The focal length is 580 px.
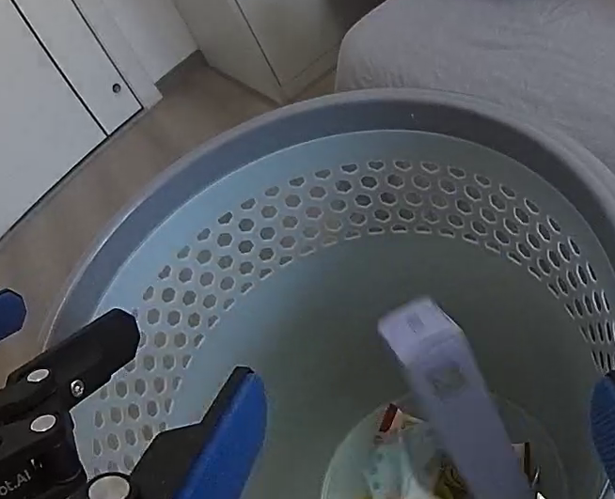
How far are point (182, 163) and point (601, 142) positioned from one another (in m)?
0.316

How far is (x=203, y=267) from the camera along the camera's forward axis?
12.46 inches

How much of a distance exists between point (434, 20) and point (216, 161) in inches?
16.83

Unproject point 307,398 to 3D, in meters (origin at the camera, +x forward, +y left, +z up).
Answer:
(0.404, 0.003, -0.106)

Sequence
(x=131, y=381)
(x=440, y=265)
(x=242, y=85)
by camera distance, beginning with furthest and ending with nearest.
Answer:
(x=242, y=85) > (x=440, y=265) > (x=131, y=381)

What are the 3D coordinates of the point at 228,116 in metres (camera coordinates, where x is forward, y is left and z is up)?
(1.627, 0.236, 0.375)

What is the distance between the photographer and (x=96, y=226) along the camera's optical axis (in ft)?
5.229

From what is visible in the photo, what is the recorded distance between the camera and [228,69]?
175.8 centimetres

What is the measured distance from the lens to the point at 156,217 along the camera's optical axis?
29.0 centimetres

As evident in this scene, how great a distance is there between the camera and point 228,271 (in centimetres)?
32.7

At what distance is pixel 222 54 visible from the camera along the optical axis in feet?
5.564

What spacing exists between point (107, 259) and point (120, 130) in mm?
1754

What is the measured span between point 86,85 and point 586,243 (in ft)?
6.045

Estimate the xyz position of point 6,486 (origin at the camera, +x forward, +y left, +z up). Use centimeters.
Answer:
(11.4, 7.3, -5.4)

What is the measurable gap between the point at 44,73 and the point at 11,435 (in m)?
1.822

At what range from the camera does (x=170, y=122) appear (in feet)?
5.772

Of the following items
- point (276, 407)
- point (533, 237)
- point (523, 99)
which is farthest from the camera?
point (523, 99)

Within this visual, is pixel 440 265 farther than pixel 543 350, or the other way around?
pixel 440 265

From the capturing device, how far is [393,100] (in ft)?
0.844

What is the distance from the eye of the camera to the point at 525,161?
21.8 cm

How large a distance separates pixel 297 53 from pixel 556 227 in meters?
1.356

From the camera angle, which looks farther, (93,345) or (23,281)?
(23,281)

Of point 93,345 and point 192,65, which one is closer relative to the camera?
point 93,345
